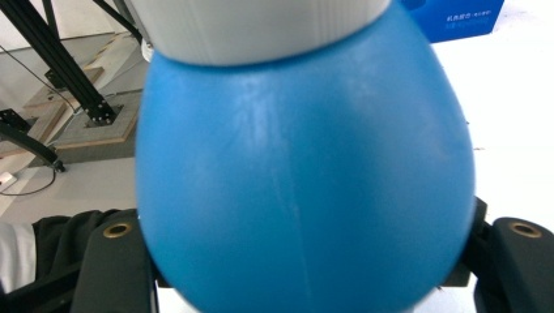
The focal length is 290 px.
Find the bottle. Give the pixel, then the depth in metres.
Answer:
(301, 181), 0.051 metres

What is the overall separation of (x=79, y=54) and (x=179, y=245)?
9.346ft

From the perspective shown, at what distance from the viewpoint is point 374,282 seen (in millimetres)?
57

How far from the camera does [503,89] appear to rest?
269 mm

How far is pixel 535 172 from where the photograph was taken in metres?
0.204

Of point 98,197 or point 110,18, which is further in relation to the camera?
point 110,18

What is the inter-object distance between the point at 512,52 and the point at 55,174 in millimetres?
1659

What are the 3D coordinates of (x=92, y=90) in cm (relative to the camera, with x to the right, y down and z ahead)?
(-93.3, -33.2, 142.7)

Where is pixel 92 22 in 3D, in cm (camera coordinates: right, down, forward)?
(-159.6, -115.7, 243.8)

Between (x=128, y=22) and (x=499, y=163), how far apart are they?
2375 millimetres

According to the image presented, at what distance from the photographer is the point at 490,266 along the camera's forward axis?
68 millimetres

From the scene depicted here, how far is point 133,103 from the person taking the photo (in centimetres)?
157.7

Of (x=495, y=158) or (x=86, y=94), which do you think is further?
(x=86, y=94)

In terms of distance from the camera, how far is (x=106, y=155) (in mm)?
1342

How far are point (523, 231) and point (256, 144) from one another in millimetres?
72

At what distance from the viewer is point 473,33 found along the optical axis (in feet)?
1.104

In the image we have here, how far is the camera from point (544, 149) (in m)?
0.216

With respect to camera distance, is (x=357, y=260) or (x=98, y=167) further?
(x=98, y=167)

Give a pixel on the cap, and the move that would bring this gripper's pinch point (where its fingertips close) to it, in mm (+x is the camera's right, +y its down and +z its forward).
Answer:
[261,25], offset (-11, -27, -68)
